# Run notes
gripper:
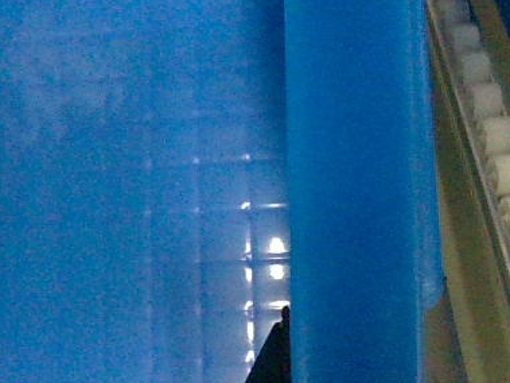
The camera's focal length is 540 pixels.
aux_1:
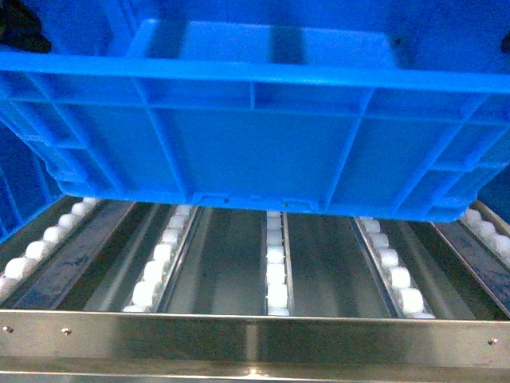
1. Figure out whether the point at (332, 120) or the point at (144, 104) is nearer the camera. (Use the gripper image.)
the point at (332, 120)
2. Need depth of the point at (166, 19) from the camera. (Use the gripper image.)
25.7 cm
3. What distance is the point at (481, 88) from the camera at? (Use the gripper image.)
42.3 cm
